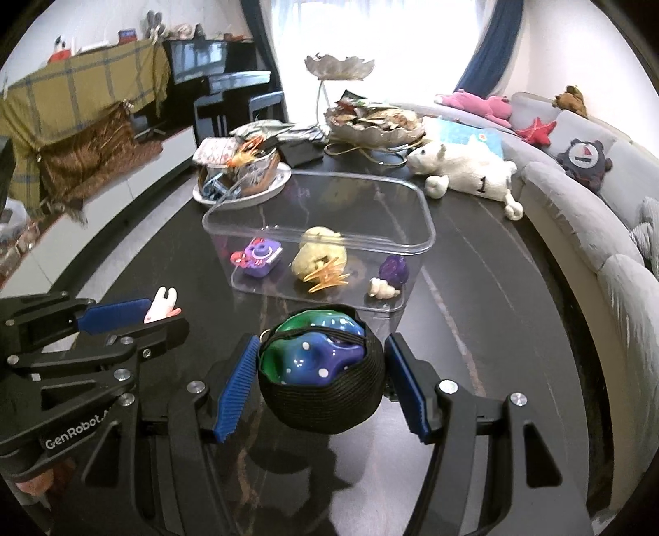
The distance from the camera to the black woven pouch located at (325,396) is 0.087 m.
For the point at (189,302) versus the point at (390,128), closer to the camera is the point at (189,302).
Of the point at (225,322) and the point at (421,420), the more remote from the camera is the point at (225,322).
The point at (225,322) and the black woven pouch located at (325,396) are 0.211 m apart.
The depth of the point at (199,337) is 0.250 m.
